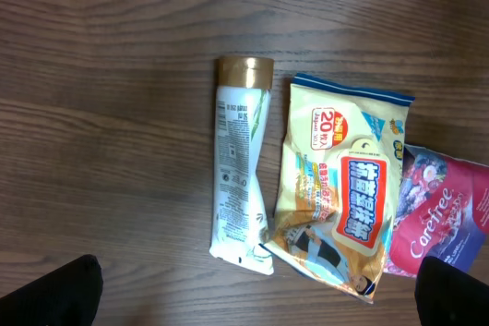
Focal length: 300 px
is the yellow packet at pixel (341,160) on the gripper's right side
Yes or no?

yes

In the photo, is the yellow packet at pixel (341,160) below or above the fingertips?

above

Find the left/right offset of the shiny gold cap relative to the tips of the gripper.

left: 0.6 cm

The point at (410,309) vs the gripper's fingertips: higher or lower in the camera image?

lower

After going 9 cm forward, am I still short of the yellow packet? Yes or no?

yes

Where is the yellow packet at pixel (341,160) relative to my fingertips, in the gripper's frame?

right: 8.3 cm; down: 4.5 cm; forward: 18.4 cm

